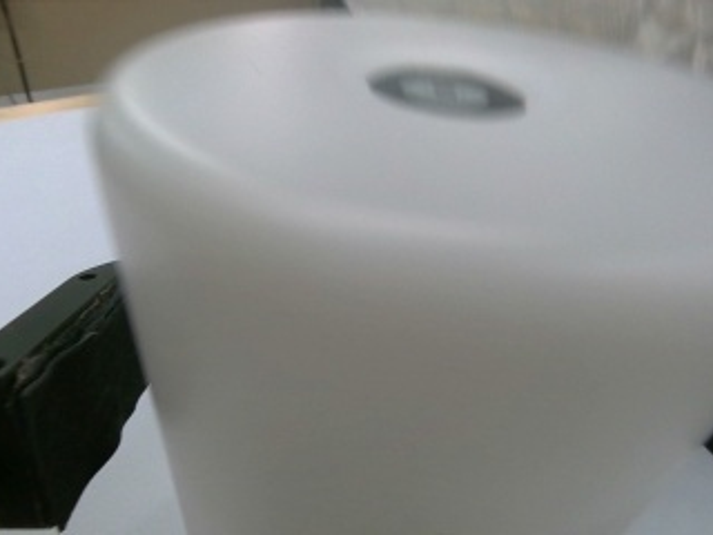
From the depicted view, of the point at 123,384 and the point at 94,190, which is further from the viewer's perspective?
the point at 94,190

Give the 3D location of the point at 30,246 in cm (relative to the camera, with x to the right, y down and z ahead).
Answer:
(-15.2, -1.0, 21.8)

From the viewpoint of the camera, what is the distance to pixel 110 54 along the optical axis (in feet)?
4.541

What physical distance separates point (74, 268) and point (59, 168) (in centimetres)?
10.8

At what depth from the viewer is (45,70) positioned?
4.303 feet

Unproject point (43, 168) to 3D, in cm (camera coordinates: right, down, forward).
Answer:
(-18.7, -5.9, 27.9)

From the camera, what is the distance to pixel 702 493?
0.482ft

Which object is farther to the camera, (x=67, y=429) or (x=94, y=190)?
(x=94, y=190)

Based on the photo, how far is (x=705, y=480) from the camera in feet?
0.493

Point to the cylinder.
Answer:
[444,277]

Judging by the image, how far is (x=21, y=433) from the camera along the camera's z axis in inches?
2.42

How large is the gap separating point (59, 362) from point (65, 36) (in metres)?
1.588

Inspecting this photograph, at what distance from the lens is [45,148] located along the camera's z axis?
0.988ft

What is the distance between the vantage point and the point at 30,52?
126.9cm

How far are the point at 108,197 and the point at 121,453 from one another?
14.8 centimetres

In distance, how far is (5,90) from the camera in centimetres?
129.5

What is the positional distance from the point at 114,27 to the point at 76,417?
5.281 feet
